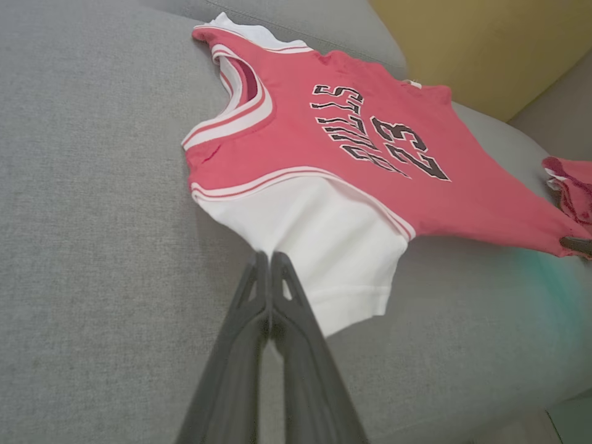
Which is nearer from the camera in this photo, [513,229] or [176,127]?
[176,127]

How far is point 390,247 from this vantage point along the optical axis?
0.169m

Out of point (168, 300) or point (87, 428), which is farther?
point (168, 300)

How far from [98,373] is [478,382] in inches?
11.36

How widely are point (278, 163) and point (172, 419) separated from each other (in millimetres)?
173

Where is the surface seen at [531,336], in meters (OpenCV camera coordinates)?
(0.238, 0.116, 0.314)

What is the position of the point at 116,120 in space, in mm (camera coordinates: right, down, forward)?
(-136, -78, 219)

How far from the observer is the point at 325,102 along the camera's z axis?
1.093 ft

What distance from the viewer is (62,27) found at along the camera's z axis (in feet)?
0.849

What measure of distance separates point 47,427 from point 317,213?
0.165 metres

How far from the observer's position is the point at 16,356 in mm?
127

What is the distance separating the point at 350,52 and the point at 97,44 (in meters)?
0.505

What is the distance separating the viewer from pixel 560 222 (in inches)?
13.76

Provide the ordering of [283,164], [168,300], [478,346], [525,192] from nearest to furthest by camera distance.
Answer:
[168,300] → [283,164] → [478,346] → [525,192]

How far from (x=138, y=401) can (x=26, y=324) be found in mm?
69

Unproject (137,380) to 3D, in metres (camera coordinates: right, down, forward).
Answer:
(-0.083, 0.084, 0.147)

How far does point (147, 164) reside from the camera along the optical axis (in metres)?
0.209

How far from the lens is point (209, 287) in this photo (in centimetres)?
18.5

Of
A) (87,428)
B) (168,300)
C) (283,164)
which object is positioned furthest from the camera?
(283,164)

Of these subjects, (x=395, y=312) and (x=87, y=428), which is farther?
(x=395, y=312)

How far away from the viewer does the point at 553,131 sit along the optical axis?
2.615ft

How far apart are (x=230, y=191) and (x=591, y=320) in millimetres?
475

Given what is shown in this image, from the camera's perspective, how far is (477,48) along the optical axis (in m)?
0.671
